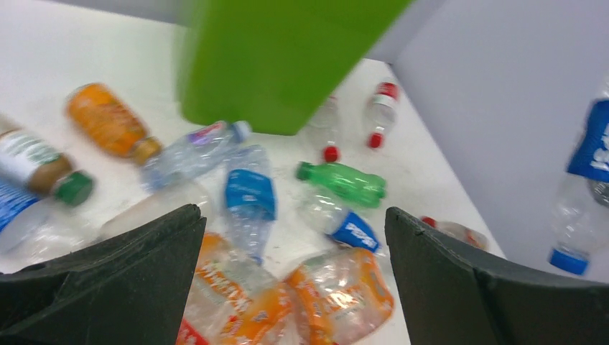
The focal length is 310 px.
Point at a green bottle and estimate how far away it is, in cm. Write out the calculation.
Pixel: (356, 186)
Edges: (298, 166), (385, 195)
Size in pixels = sqrt((385 - 298)^2 + (195 - 166)^2) = 92 px
Physical size ≈ 16.2 cm
Distance from the camera = focal length * physical size / size in pixels = 310 * 16.2 / 92 = 54.6 cm
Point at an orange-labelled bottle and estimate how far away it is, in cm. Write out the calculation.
Pixel: (100, 114)
Edges: (96, 143), (129, 109)
Size in pixels = sqrt((129 - 96)^2 + (143 - 109)^2) = 47 px
Physical size ≈ 5.9 cm
Distance from the camera = focal length * physical size / size in pixels = 310 * 5.9 / 47 = 38.9 cm
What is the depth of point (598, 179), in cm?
30.0
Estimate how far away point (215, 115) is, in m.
0.496
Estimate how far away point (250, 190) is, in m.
0.446
